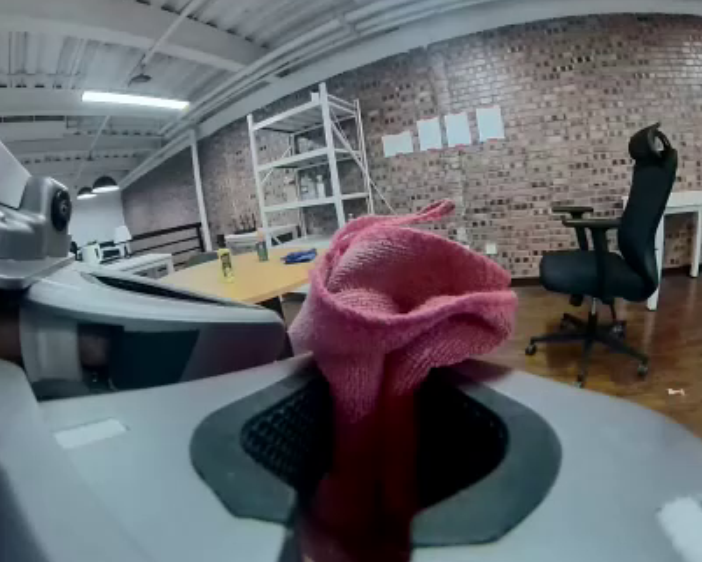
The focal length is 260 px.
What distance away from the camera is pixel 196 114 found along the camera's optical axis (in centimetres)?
310.6

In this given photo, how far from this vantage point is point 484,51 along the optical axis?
154.4 cm

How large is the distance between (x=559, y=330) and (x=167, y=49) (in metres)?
3.863

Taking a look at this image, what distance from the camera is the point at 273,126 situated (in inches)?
95.23

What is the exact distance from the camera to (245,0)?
150.8cm

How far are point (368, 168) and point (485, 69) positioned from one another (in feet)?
4.821

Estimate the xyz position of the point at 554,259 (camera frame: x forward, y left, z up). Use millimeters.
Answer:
(1206, -1099, 69)

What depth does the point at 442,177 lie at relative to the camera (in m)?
2.176

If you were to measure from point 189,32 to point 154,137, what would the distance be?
123.93 inches

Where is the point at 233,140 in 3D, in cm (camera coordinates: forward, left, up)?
(336.6, 176.0, 194.3)

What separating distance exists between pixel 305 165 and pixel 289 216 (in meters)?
0.714

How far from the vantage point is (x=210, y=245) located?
4250 millimetres

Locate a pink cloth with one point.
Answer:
(393, 307)

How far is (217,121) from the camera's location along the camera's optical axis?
341.6 centimetres

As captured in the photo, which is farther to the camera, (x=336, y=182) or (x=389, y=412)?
(x=336, y=182)

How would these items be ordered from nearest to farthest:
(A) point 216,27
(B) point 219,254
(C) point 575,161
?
(B) point 219,254
(C) point 575,161
(A) point 216,27

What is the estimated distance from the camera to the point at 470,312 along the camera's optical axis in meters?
0.082

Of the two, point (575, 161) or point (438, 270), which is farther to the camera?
point (575, 161)
